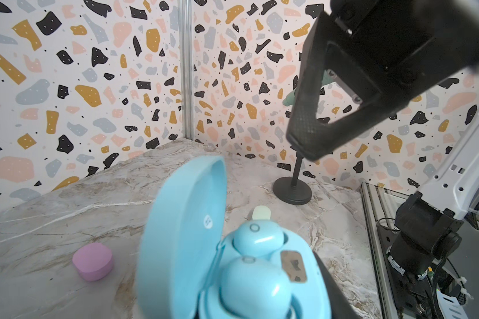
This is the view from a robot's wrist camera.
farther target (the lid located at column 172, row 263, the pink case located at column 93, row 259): the pink case
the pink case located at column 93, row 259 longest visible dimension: 6.0cm
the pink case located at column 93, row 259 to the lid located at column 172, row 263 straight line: 37.8cm
